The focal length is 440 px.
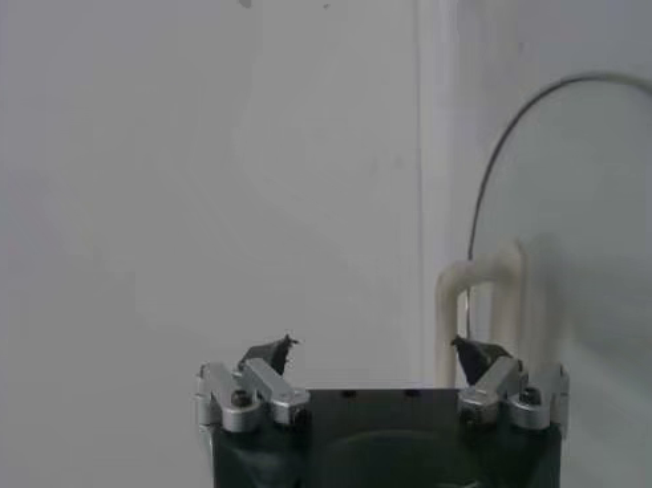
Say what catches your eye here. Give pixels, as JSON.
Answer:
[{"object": "handle", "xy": [446, 316]}]

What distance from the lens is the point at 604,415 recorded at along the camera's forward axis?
198mm

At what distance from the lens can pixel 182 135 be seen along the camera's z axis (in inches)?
22.56

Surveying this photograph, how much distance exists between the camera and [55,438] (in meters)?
0.56

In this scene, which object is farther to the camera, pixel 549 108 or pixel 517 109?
pixel 517 109

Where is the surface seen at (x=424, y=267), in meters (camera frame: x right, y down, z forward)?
(0.127, 0.030, 0.554)

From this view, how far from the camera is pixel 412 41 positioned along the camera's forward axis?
0.59 m

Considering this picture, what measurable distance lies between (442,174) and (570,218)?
247 mm

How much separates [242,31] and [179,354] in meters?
0.43

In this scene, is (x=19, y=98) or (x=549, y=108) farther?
(x=19, y=98)

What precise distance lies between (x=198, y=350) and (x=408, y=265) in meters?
0.30

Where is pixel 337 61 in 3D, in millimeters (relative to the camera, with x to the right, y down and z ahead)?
(17, -244, 584)

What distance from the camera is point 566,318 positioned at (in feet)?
0.76

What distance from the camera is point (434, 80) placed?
18.80 inches

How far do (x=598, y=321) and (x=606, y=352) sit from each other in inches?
0.58

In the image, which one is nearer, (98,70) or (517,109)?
(517,109)

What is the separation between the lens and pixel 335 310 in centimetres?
58.7

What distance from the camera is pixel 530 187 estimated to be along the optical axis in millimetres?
271
